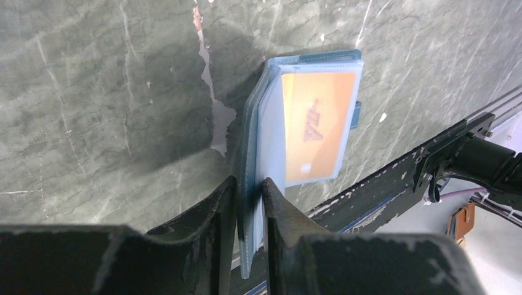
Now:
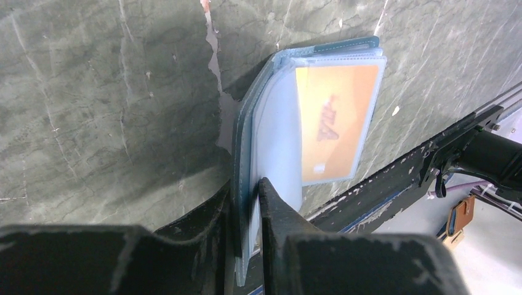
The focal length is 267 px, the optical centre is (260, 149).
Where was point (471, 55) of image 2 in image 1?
[455, 64]
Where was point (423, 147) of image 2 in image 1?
[414, 153]
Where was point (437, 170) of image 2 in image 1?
[430, 175]
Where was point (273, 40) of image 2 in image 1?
[259, 53]
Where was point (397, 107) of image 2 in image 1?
[384, 114]
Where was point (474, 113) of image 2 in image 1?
[465, 120]
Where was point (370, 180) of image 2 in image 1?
[362, 185]
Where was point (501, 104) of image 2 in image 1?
[493, 112]
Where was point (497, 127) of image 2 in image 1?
[489, 134]
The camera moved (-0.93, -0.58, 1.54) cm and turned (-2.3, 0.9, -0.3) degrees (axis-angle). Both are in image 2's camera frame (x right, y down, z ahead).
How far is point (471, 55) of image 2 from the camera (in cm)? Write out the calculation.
In image 1: (455, 64)
Lens distortion: small
Corrected for the turn = (455, 64) rotated by (2.3, -0.9, 0.3) degrees = (452, 54)
Disparity in x = 452 - 471 = -19 px
Pixels from centre = 452 - 260 = 192 px
Depth = (focal length × move right - pixels from centre × move ahead) / disparity = (267 × (-0.93) - 192 × 1.54) / (-19) = (-248.31 - 295.68) / (-19) = -543.99 / (-19) = 28.6 cm
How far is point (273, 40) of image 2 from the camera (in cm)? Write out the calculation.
In image 1: (259, 53)
Lens distortion: small
Corrected for the turn = (259, 53) rotated by (2.3, -0.9, 0.3) degrees = (255, 41)
Disparity in x = 255 - 273 = -18 px
Pixels from centre = 255 - 260 = -5 px
Depth = (focal length × move right - pixels from centre × move ahead) / disparity = (267 × (-0.93) - (-5) × 1.54) / (-18) = (-248.31 - (-7.7)) / (-18) = -240.61 / (-18) = 13.4 cm
